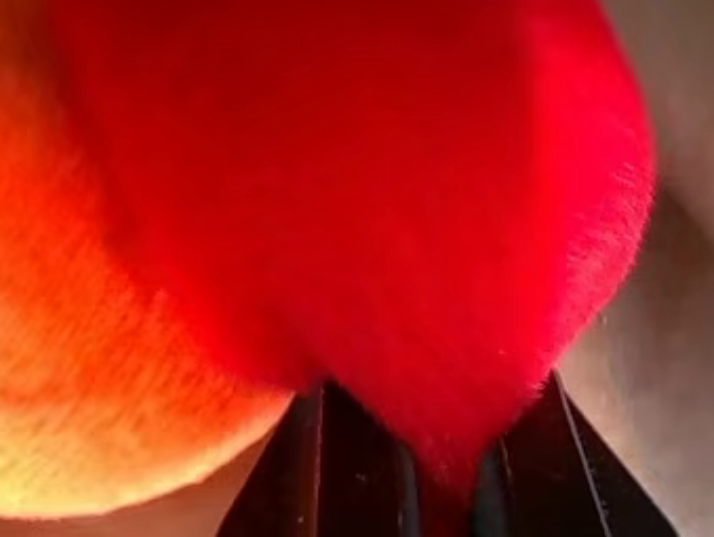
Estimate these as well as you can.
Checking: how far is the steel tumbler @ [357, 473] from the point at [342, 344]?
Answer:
I can't find the steel tumbler in this picture.
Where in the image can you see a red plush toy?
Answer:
[346, 127]
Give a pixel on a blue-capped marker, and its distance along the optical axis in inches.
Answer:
I don't see any blue-capped marker in this image.
